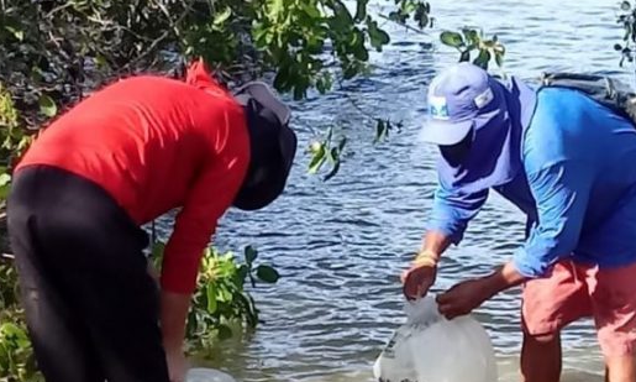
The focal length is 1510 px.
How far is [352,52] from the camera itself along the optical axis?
469cm

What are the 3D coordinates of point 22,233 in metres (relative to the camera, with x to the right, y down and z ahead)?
(-0.69, 0.10, 3.53)

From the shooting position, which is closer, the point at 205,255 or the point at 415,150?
the point at 205,255

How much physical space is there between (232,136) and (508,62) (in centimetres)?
835

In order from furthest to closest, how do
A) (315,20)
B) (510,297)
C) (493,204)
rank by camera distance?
(493,204), (510,297), (315,20)

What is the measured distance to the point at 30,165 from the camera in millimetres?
3522

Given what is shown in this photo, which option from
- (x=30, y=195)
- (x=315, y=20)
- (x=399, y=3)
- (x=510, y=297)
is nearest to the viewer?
(x=30, y=195)

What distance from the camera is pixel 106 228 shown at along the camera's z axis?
347 centimetres

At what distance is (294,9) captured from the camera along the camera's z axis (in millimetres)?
4395

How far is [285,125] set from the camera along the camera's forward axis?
375 cm

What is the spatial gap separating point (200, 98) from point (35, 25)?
1.73 metres

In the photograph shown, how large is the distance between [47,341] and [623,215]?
195 cm

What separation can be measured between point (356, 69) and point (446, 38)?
1.13 ft

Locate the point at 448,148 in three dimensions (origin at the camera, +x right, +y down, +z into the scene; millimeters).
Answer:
(387, -124, 4471)

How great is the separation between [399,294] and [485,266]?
57 cm

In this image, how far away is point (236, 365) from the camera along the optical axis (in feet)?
18.8

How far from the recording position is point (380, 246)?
7350 millimetres

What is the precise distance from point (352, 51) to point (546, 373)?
1.42 m

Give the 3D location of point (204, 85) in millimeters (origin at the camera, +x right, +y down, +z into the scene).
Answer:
(-280, -259, 3728)

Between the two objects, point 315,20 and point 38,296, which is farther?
point 315,20

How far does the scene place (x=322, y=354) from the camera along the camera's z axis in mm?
5889

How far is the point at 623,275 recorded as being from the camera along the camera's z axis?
189 inches

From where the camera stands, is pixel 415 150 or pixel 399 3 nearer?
pixel 399 3
